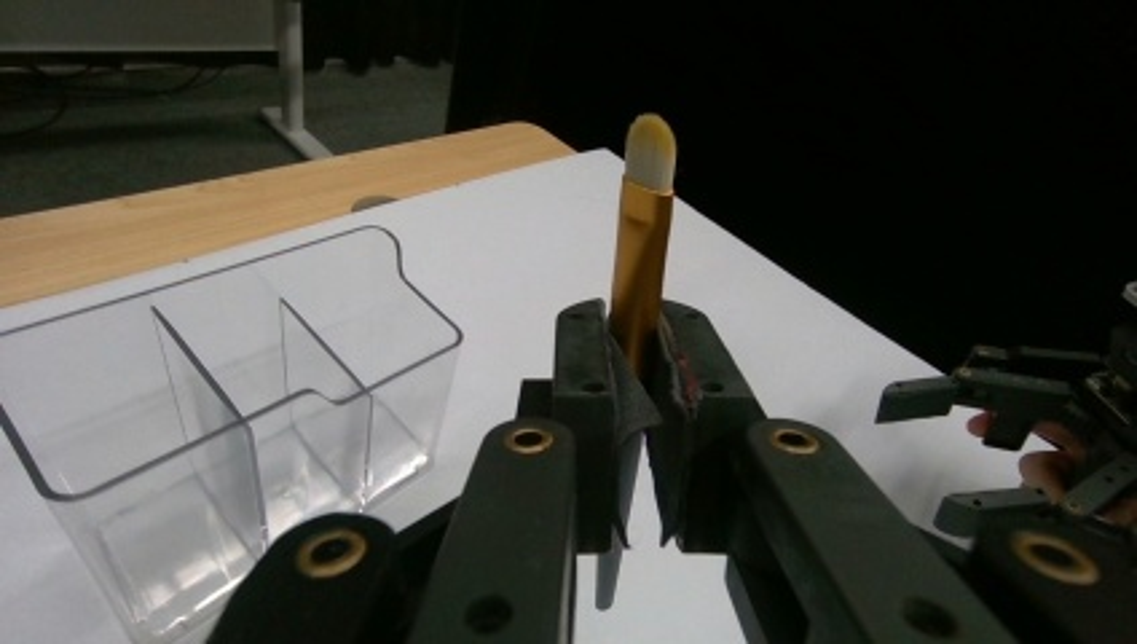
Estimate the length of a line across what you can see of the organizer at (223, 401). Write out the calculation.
Physical span ≈ 13.1 cm
Edges: (55, 508), (407, 282)
Apparent span = √((407 - 55)² + (508 - 282)²) = 418 px
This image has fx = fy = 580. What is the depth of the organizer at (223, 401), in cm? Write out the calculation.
Distance = focal length · physical span / apparent span = 580 · 13.1 / 418 = 18.2 cm
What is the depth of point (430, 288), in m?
0.37
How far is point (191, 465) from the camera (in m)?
0.15
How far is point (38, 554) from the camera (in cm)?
20.7
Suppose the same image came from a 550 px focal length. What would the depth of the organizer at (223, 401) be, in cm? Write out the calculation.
Distance = focal length · physical span / apparent span = 550 · 13.1 / 418 = 17.2 cm
